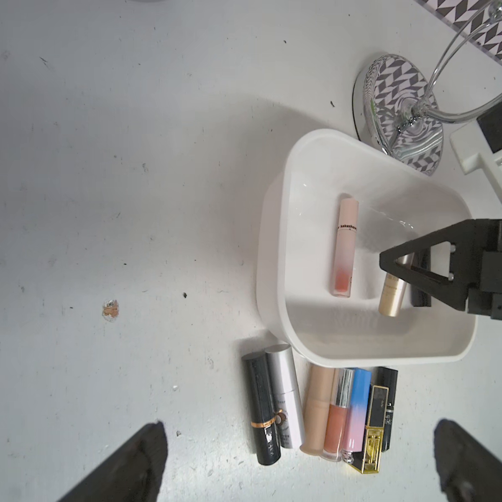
How far ahead, along the approach direction, is the lipstick at pixel column 263, row 412 from the gripper fingers in centimetres? Format: JSON
Answer:
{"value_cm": 9.1}
Figure out whether the lipstick at pixel column 263, row 412 lies left or right of the hand. Format: JSON
Answer:
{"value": "left"}
